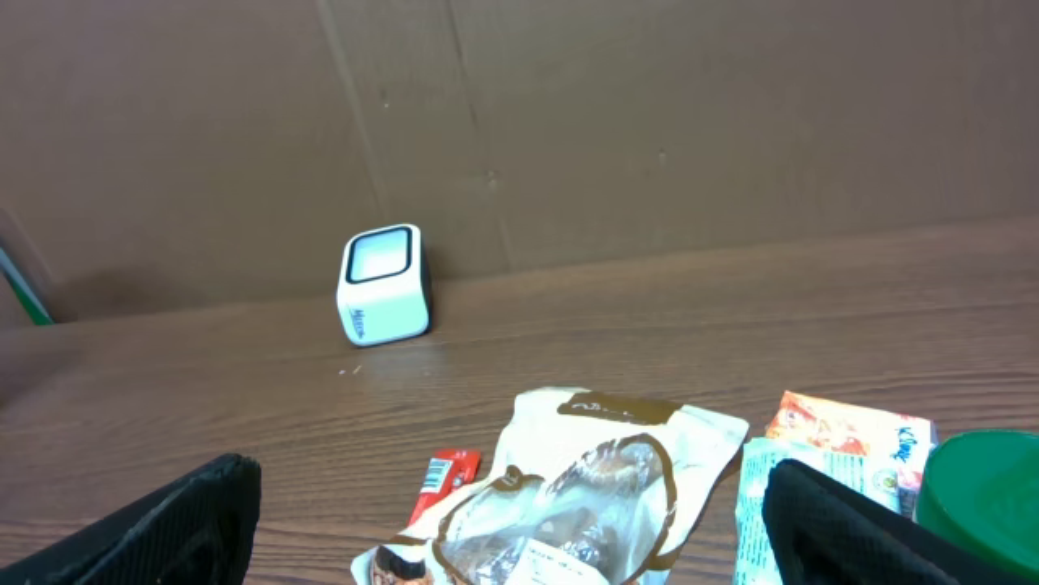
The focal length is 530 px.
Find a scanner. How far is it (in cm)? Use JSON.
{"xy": [385, 285], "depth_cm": 53.2}
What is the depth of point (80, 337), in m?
0.773
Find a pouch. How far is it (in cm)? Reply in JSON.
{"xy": [593, 486], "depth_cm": 29.4}
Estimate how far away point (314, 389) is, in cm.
50.1
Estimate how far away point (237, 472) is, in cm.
8.8
